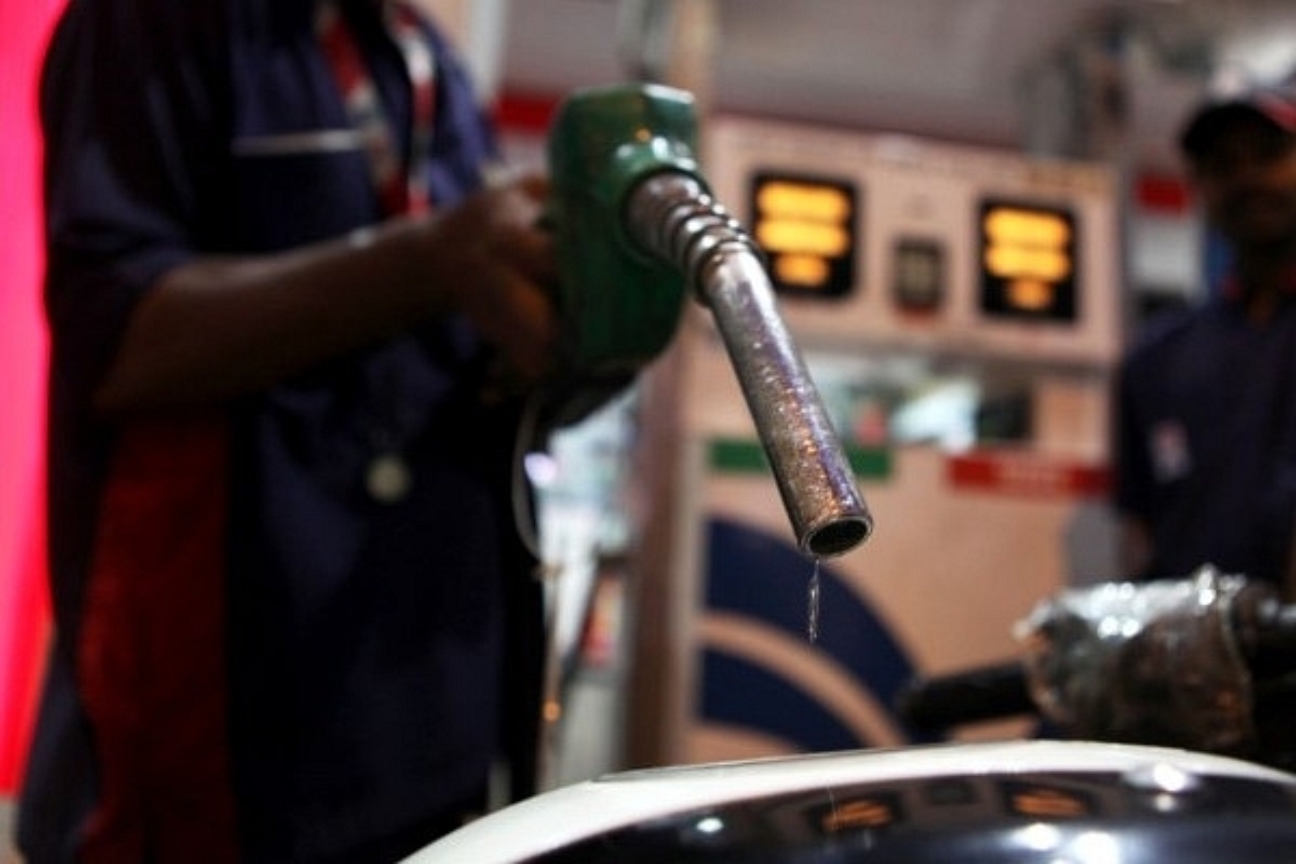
- The silver metal tube closer than the green nozzle handle? Return a boolean.
= true
- Please report the distance between the lens and the display screen near (806, 232). Use centimetres. Round it.
= 301
- Where along the depth axis is pixel (223, 370), counting from the camera (centimetres)? Round it.
= 116
